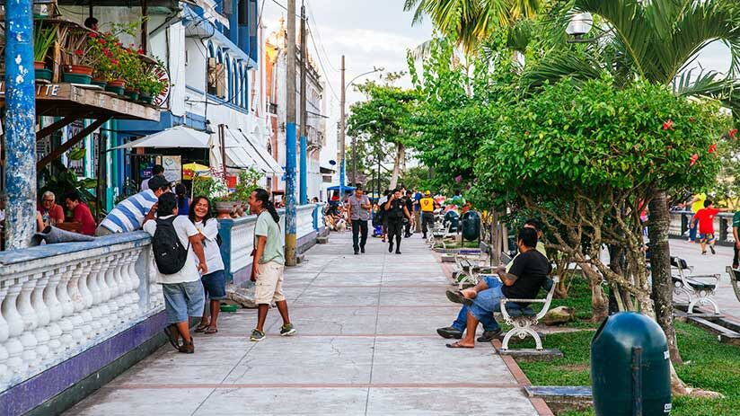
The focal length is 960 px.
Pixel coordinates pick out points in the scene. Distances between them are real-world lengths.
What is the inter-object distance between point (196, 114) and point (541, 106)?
19619 millimetres

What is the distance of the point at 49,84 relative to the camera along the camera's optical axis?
10.8 meters

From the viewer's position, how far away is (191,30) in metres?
26.5

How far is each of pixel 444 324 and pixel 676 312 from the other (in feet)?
12.6

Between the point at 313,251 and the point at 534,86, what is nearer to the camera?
the point at 534,86

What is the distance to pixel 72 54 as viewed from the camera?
36.5ft

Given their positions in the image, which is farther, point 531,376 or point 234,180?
point 234,180

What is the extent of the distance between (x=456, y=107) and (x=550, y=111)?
8.03 metres

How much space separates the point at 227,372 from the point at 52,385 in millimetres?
2315

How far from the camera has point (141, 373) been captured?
8.88m

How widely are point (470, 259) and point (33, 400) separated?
13.6 meters

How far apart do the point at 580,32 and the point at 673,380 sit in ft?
16.0

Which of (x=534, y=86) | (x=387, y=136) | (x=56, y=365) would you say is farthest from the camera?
(x=387, y=136)

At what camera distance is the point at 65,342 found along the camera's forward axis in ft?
23.7

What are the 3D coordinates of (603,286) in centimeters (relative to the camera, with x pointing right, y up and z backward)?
(414, -138, -1694)

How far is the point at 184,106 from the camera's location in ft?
82.0

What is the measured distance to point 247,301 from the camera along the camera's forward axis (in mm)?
13719

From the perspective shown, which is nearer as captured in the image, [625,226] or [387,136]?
[625,226]

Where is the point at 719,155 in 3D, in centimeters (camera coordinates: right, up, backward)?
(341, 51, -933)

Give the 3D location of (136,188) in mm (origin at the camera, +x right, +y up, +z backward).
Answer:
(-5382, 456, -22125)

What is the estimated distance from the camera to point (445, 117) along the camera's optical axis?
631 inches

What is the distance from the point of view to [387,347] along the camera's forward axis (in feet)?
34.3

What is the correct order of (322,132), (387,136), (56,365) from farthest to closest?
(322,132)
(387,136)
(56,365)
